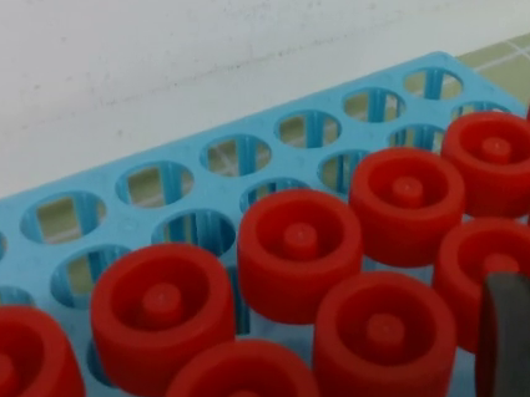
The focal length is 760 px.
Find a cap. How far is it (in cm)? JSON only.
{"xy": [405, 193], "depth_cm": 18.1}
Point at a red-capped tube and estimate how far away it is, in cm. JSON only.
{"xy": [161, 303], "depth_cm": 15.3}
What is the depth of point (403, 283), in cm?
15.5
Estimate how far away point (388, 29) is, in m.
0.386
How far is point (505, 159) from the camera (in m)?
0.197
